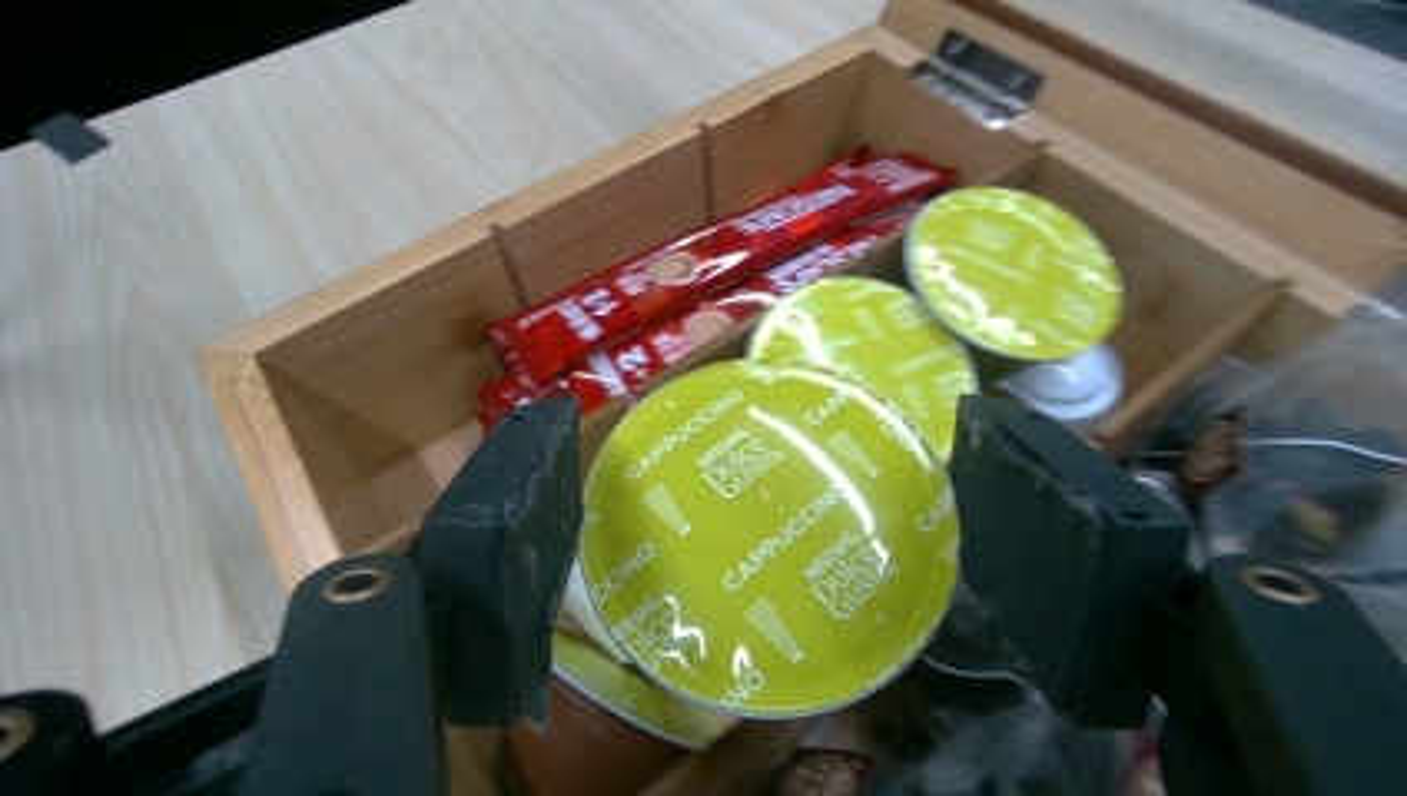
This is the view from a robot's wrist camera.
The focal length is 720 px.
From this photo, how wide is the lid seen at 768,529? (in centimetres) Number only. 4.9
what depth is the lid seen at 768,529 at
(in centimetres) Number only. 9.4
